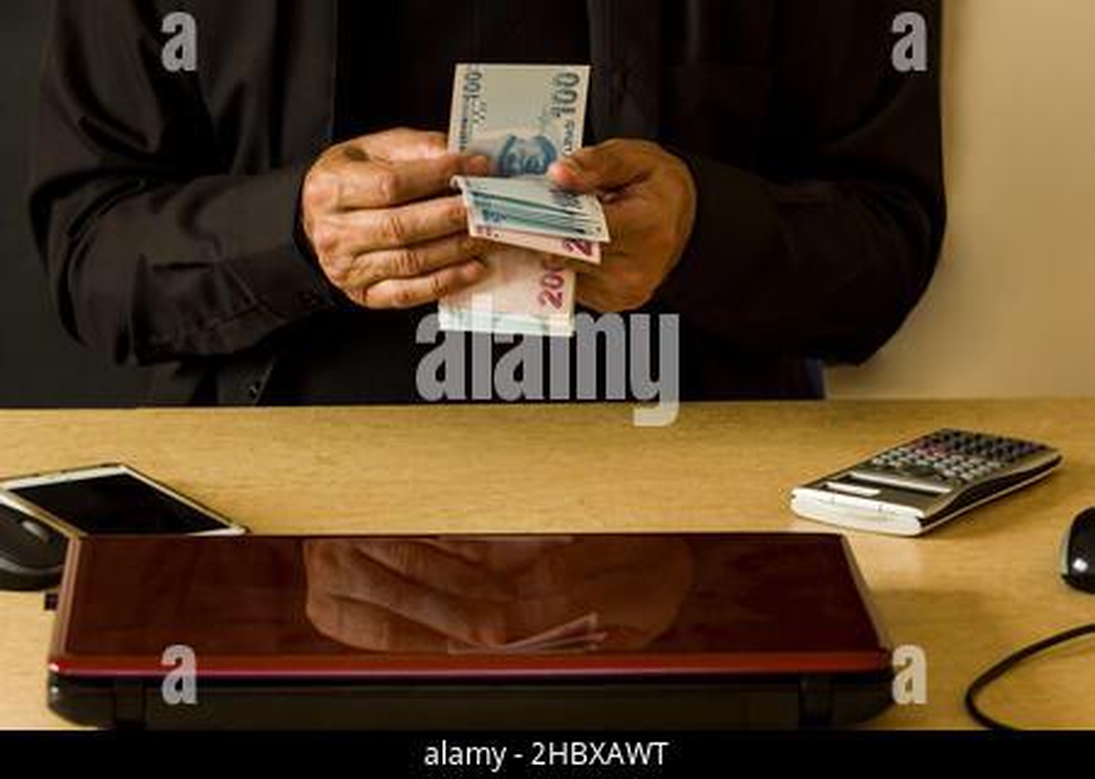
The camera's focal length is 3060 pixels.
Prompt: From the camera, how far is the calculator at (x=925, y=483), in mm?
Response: It's roughly 1599 millimetres from the lens.

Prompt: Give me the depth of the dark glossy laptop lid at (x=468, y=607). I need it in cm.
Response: Its depth is about 139.6 centimetres.

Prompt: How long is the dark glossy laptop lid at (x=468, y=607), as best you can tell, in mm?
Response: I'd put the dark glossy laptop lid at (x=468, y=607) at 365 millimetres.

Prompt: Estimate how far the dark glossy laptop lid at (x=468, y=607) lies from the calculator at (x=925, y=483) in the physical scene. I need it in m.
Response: I get 0.314 metres.

